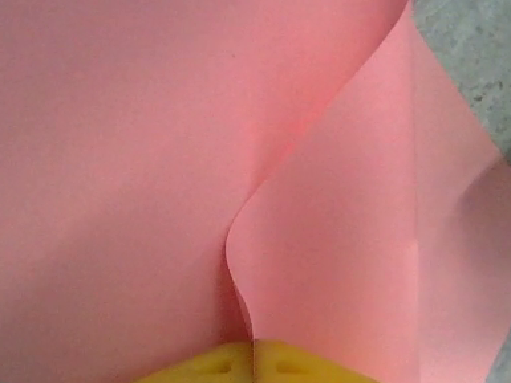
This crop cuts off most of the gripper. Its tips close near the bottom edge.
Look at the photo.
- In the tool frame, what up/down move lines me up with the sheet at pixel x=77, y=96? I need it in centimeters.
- Up: 4.9 centimeters.
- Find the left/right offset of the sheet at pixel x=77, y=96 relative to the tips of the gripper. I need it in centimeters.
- Left: 2.6 centimeters.
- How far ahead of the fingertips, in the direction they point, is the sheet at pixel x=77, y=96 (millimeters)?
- 6 millimeters.
